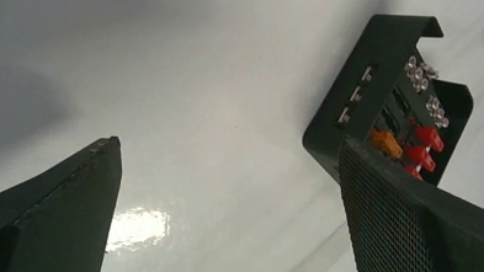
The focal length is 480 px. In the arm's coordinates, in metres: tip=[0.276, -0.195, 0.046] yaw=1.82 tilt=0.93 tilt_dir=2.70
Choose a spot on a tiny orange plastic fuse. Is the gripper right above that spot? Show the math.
Tiny orange plastic fuse: pixel (383, 139)
Spot straight below the gripper: (139, 116)
Gap right in the picture ≈ 0.111 m
Gap up in the picture ≈ -0.024 m
Picture right, in the arm's axes = (cos(yaw), sin(yaw)) = (cos(1.82), sin(1.82)) = (-0.247, 0.969)
Picture up, in the arm's axes = (-sin(yaw), cos(yaw)) = (-0.969, -0.247)
Move = gap right · picture right + gap up · picture up = 0.111 · (-0.247, 0.969) + (-0.024) · (-0.969, -0.247) = (-0.004, 0.113) m
Target = tip + move = (0.276, -0.195) + (-0.004, 0.113) = (0.272, -0.082) m
Length of the move = √((-0.004)² + 0.113²) = 0.113 m
Lined up (within 0.02 m)? 0.113 ≥ 0.02, so no
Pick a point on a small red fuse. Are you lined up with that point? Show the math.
Small red fuse: pixel (427, 136)
Spot straight below the gripper: (139, 116)
Gap right in the picture ≈ 0.153 m
Gap up in the picture ≈ -0.032 m
Picture right, in the arm's axes = (cos(yaw), sin(yaw)) = (cos(1.82), sin(1.82)) = (-0.247, 0.969)
Picture up, in the arm's axes = (-sin(yaw), cos(yaw)) = (-0.969, -0.247)
Move = gap right · picture right + gap up · picture up = 0.153 · (-0.247, 0.969) + (-0.032) · (-0.969, -0.247) = (-0.007, 0.156) m
Target = tip + move = (0.276, -0.195) + (-0.007, 0.156) = (0.269, -0.039) m
Length of the move = √((-0.007)² + 0.156²) = 0.156 m
Lined up (within 0.02 m)? 0.156 ≥ 0.02, so no
